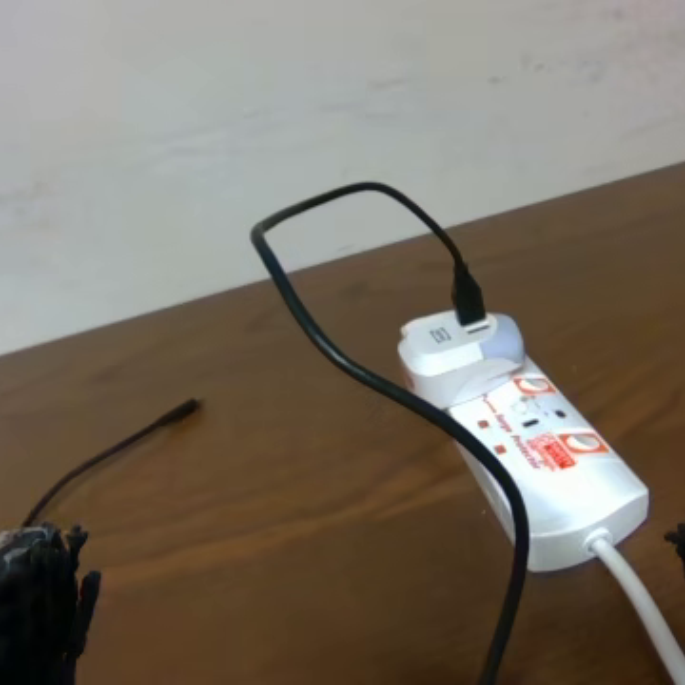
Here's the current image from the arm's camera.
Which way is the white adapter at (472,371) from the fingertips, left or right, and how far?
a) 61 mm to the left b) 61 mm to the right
b
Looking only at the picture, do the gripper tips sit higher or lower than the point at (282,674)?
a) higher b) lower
a
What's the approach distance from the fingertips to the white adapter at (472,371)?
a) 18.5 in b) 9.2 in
b
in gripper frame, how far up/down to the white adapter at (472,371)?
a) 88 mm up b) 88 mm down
b
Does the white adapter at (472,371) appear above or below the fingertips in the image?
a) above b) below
a
